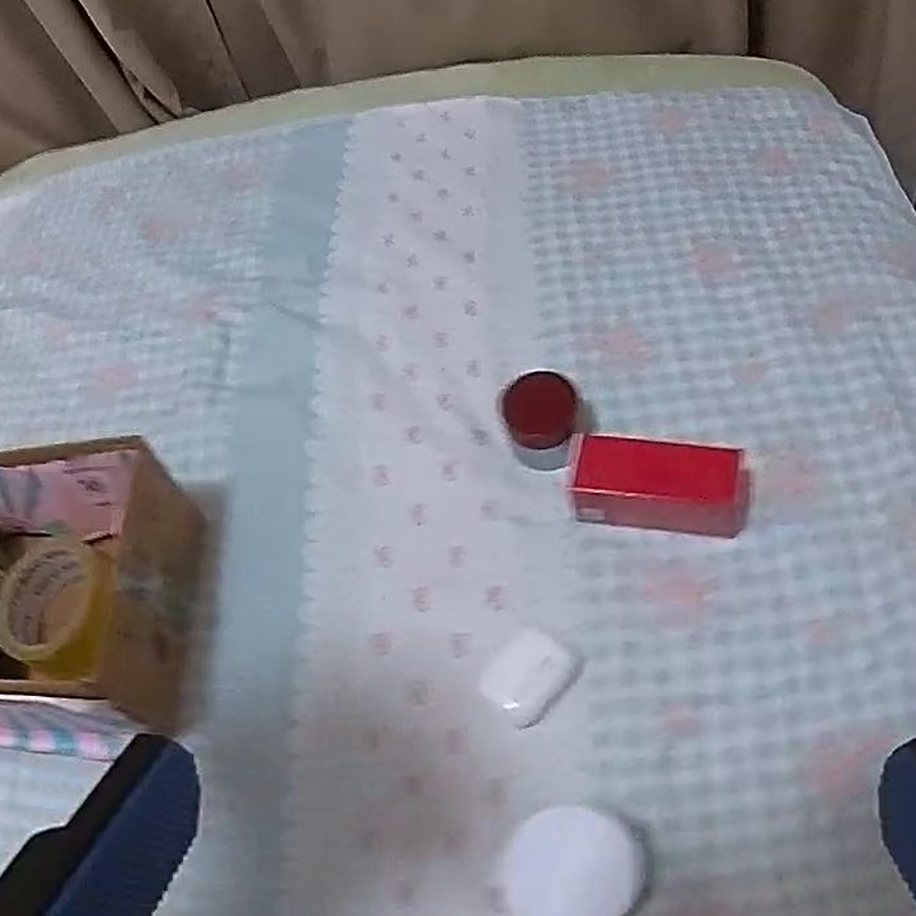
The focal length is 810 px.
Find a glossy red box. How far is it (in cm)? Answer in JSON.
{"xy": [622, 480], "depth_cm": 47.3}
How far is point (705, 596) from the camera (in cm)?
46.9
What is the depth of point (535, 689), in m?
0.449
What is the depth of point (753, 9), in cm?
81.2
